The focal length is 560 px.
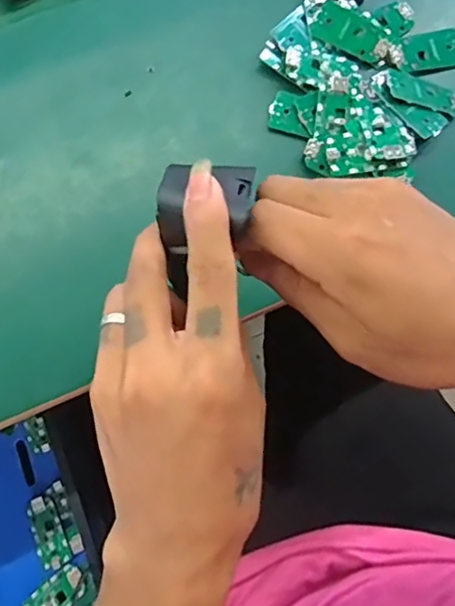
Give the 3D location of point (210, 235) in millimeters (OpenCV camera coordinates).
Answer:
(-7, -28, 223)

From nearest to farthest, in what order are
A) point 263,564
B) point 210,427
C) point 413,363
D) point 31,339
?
1. point 210,427
2. point 413,363
3. point 31,339
4. point 263,564

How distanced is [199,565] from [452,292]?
14.3 cm

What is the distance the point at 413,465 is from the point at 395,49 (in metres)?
0.38

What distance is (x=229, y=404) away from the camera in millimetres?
218

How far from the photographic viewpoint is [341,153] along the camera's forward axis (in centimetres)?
42.2

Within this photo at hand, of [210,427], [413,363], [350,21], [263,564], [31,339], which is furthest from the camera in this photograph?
[263,564]

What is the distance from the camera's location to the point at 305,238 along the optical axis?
0.23 metres

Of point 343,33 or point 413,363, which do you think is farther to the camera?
point 343,33

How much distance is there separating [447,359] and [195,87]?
292 millimetres

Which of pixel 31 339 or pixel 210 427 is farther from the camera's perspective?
pixel 31 339

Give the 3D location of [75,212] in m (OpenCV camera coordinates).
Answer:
(-0.115, -0.069, 0.404)

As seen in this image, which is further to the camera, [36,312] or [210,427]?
[36,312]

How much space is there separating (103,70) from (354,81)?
201 mm

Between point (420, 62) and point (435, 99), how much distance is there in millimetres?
37

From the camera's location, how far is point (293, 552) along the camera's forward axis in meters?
0.52

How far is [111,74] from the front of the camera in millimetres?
416

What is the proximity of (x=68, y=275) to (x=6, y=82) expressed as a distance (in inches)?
6.52

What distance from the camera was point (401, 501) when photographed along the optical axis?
589 millimetres

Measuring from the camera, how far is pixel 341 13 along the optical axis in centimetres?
43.6

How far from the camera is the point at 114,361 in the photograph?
23.1 cm

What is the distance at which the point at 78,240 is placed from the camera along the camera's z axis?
15.96 inches

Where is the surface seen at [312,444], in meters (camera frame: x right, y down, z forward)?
(0.080, 0.135, 0.615)
